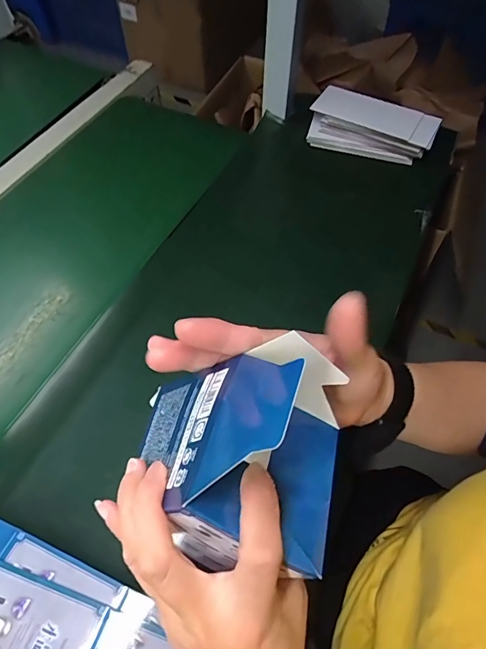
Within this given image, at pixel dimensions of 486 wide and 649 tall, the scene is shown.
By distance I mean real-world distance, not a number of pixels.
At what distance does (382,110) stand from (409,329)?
2.517 ft

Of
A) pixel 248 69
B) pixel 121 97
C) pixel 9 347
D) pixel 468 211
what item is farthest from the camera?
pixel 468 211

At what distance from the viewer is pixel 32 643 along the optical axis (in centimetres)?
27.0

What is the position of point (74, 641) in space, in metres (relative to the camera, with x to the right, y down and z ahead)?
(-0.109, 0.205, 0.273)

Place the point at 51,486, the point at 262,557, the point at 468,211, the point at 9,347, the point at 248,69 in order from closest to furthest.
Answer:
the point at 262,557 < the point at 51,486 < the point at 9,347 < the point at 248,69 < the point at 468,211

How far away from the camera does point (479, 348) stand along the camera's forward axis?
1.252 m

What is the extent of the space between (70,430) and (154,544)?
0.255 meters

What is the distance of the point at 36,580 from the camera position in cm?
29.0

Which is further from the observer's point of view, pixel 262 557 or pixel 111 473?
pixel 111 473

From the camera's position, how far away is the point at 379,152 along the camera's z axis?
621 mm

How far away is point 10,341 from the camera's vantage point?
46.9 centimetres

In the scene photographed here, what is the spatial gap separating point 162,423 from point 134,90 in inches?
26.06

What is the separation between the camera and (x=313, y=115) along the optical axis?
24.78 inches

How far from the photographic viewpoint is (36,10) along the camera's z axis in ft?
5.761

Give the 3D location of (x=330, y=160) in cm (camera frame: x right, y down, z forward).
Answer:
(13.7, -25.4, 65.4)

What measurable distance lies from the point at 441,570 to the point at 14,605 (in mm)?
273

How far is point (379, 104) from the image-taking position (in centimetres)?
64.7

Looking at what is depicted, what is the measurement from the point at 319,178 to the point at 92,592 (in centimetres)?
58.7

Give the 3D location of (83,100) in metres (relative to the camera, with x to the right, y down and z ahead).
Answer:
(-0.275, -0.388, 0.738)

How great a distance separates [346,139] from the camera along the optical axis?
0.629 m

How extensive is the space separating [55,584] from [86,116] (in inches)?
28.76

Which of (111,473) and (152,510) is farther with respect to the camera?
(111,473)

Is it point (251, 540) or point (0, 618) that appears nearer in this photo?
point (251, 540)
